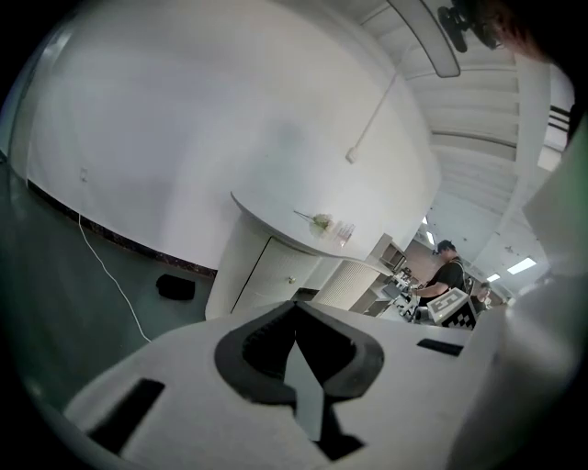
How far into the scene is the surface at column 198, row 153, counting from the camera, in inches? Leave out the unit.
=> 24.0
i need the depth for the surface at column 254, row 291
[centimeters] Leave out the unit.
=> 48.2
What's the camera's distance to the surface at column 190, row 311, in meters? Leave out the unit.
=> 0.639
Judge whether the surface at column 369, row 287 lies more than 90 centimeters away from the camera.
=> yep
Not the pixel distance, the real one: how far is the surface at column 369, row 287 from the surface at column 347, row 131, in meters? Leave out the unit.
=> 1.501
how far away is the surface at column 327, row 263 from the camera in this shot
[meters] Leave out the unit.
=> 1.333
